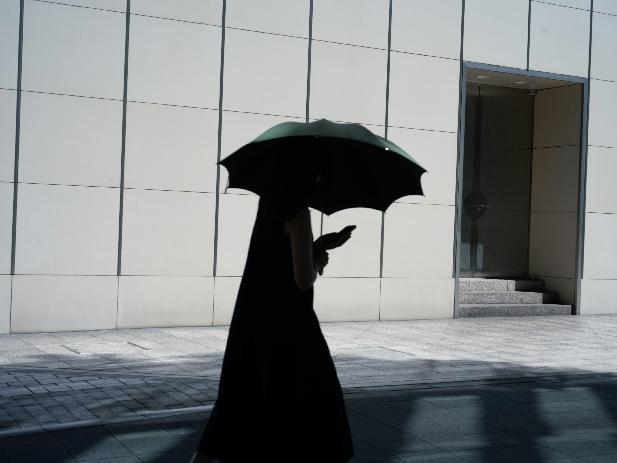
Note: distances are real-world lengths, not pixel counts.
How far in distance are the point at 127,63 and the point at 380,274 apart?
5086 mm

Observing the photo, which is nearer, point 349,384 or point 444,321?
point 349,384

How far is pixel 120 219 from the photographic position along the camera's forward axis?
9618 mm

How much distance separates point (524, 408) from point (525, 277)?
9.14 m

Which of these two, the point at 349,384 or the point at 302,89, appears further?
the point at 302,89

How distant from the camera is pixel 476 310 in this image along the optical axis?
12.2 metres

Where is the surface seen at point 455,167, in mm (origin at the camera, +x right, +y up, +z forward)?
(2560, 1118, 11831)

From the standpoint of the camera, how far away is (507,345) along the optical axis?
353 inches

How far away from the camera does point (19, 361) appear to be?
7131 millimetres

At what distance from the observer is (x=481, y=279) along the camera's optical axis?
13.3 m

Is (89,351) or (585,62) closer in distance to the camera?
(89,351)

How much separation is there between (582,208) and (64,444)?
440 inches

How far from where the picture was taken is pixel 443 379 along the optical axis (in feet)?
21.5

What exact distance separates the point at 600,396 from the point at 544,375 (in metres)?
1.01

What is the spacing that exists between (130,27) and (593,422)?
7.82 meters

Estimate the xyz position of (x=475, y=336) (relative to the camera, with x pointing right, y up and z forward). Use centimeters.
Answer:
(241, -151, 980)

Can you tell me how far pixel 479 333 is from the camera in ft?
33.3

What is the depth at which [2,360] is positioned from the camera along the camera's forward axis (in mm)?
7189

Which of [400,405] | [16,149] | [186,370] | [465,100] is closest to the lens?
[400,405]

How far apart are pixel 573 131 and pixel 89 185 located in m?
9.08

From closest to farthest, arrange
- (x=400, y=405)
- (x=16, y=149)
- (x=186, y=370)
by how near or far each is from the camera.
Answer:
(x=400, y=405) < (x=186, y=370) < (x=16, y=149)

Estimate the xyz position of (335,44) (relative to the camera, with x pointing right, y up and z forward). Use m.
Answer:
(0.43, 2.99, 10.92)

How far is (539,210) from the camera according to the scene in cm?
1395
